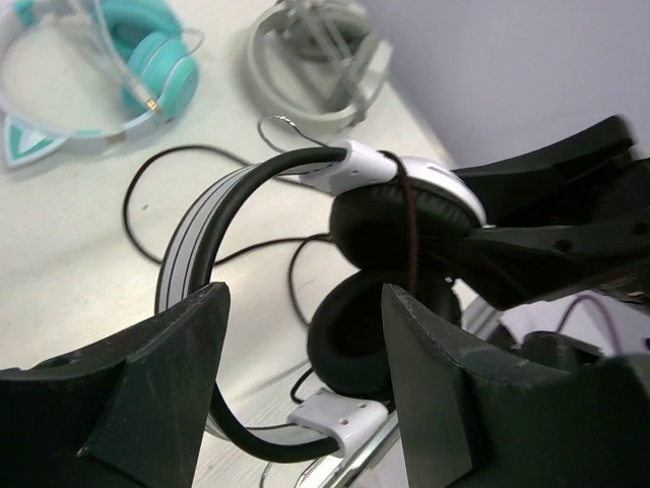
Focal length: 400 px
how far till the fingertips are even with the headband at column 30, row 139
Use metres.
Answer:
0.214 metres in the pointing direction.
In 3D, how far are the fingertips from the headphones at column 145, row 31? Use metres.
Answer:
Something like 0.391 metres.
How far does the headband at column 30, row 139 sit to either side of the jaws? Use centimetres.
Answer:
I'd say 25.2 centimetres left.
